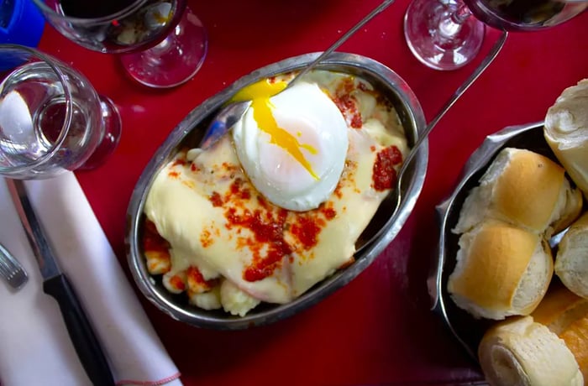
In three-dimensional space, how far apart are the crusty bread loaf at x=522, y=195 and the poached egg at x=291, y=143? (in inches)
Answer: 6.1
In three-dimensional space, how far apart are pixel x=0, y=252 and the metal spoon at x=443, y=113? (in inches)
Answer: 12.7
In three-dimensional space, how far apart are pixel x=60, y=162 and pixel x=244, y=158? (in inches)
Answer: 4.9
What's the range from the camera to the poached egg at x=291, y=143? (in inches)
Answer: 21.4
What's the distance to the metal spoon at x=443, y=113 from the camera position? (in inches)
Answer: 21.7
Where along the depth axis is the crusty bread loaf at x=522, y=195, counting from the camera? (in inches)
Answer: 20.9
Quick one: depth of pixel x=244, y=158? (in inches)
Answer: 21.6
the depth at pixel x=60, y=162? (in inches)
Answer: 21.7
